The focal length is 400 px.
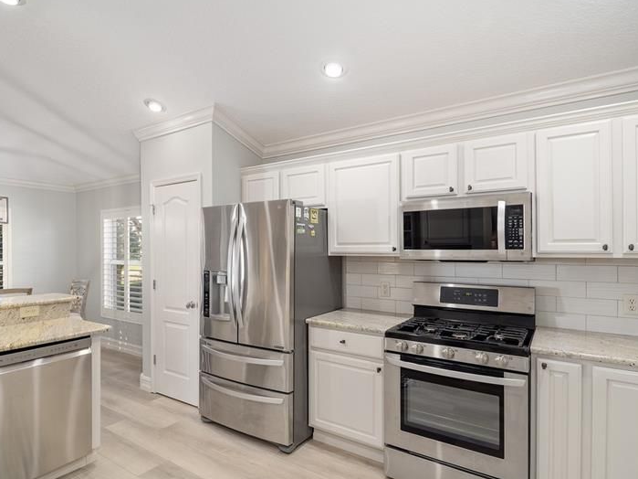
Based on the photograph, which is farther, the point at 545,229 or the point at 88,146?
the point at 88,146

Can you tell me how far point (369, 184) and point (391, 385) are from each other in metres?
1.49

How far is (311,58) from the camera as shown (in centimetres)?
280

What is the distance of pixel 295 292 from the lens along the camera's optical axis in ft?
9.62

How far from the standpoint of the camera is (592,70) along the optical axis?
2.75 metres

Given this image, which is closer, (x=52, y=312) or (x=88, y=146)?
(x=52, y=312)

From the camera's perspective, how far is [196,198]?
3.58 metres

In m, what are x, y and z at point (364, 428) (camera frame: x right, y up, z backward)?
(0.31, -1.33, -2.77)

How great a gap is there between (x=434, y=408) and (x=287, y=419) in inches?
41.1

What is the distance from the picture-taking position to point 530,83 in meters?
2.92

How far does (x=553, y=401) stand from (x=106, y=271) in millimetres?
5845

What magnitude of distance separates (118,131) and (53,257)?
3290 millimetres

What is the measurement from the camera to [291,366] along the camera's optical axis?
2.88 meters

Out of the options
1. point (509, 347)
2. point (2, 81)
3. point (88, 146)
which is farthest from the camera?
point (88, 146)

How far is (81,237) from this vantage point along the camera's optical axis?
6319 mm

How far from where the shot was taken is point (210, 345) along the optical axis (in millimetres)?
3227

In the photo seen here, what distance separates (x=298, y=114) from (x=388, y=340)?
205 centimetres

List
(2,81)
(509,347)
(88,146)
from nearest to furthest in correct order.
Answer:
(509,347), (2,81), (88,146)

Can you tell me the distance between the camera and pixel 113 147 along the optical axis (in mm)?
4566

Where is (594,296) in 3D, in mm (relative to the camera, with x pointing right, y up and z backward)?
(1764, -377, -2723)

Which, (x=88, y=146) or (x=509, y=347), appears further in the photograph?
(x=88, y=146)

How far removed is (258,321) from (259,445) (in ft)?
3.15

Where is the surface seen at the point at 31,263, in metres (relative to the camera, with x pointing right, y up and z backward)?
(-4.50, -0.38, -5.80)
